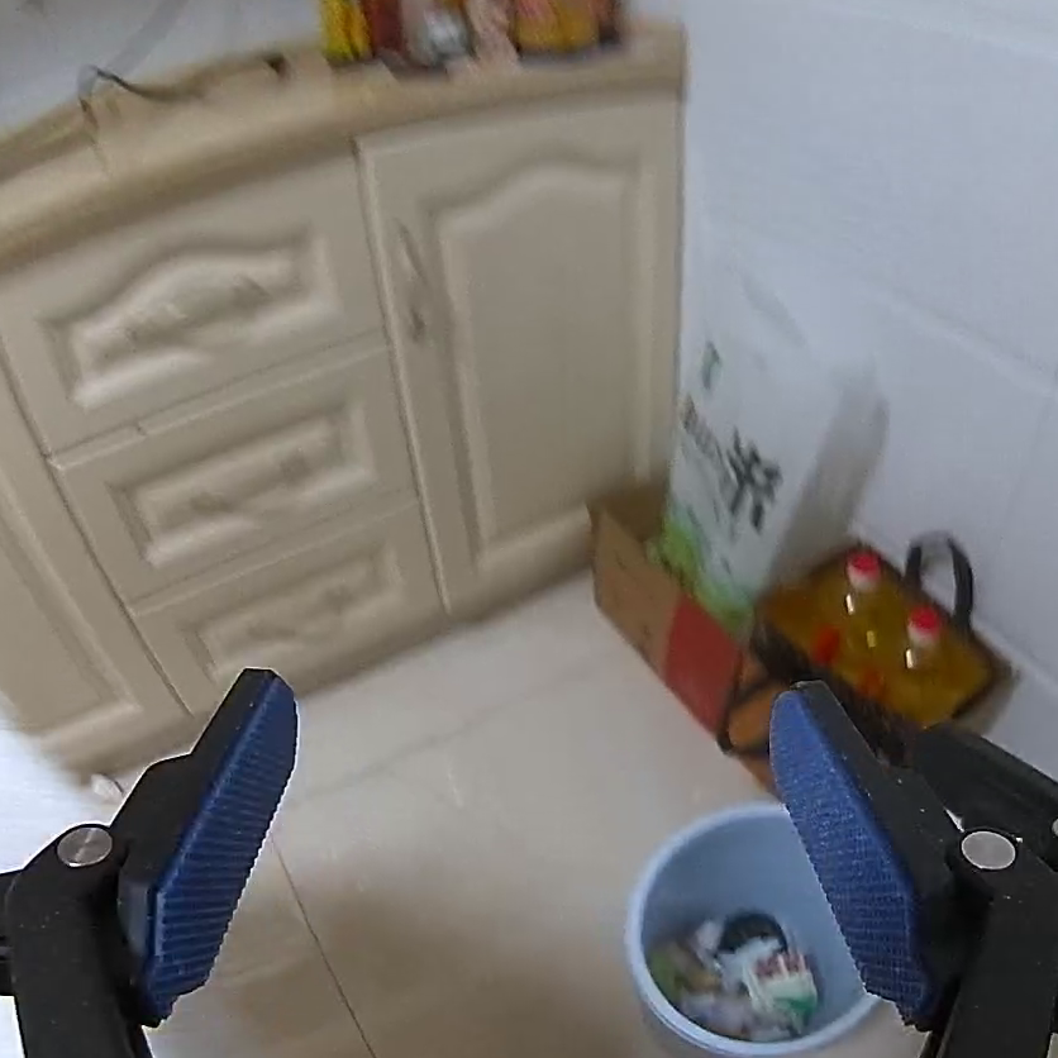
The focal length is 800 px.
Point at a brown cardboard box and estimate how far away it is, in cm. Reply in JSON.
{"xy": [642, 600], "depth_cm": 106.7}
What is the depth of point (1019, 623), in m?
0.725
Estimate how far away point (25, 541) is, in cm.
75.1
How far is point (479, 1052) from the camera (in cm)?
67.9
